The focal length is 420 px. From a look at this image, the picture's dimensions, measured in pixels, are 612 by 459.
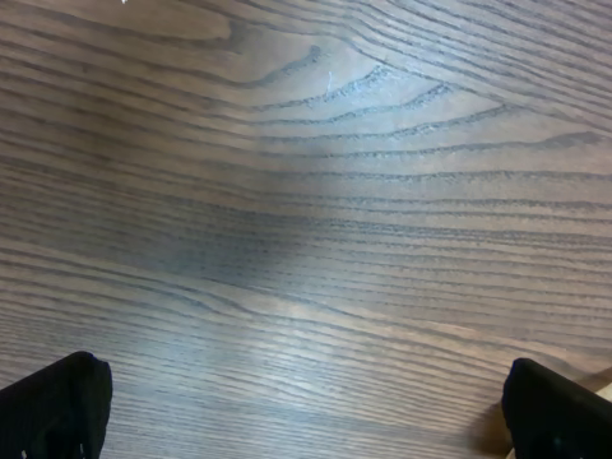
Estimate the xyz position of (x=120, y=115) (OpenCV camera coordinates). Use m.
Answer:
(-0.083, -0.051, 0.183)

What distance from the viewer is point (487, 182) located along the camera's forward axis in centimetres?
20.9

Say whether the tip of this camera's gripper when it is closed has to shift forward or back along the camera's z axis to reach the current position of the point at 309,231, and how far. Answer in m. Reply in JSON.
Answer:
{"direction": "forward", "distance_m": 0.113}

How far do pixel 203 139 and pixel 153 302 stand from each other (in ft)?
0.289

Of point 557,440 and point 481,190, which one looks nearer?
point 557,440

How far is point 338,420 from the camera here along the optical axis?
248mm

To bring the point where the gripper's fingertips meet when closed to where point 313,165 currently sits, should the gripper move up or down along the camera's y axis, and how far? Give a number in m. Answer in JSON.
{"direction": "up", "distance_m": 0.065}

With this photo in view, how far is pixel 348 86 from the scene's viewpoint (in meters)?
0.188

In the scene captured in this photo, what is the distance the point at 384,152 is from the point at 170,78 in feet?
0.338

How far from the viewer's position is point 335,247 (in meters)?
0.212

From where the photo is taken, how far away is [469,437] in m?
0.263

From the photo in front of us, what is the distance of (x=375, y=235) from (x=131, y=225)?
12.0 centimetres

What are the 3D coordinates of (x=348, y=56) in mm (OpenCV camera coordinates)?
(19, -77, 184)

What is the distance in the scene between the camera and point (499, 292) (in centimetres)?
23.0

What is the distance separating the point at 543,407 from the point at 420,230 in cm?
13.7

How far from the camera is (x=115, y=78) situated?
17.8 centimetres

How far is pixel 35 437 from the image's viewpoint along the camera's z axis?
0.242 feet

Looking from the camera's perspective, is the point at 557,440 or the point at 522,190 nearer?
the point at 557,440

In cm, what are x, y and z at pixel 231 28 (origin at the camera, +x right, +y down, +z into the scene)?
(-3.2, -8.6, 17.6)

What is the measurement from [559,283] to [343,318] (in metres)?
0.123

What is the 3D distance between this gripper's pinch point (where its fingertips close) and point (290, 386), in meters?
0.153

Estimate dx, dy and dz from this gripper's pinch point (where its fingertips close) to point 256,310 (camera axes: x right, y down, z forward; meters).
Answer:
(-0.024, 0.009, 0.124)

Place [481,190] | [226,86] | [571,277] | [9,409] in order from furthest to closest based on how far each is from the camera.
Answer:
1. [571,277]
2. [481,190]
3. [226,86]
4. [9,409]

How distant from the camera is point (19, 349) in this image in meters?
0.214

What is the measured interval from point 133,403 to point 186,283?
0.082 meters

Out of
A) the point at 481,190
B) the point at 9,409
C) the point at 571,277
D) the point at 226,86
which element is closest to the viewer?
the point at 9,409

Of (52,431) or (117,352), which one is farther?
(117,352)
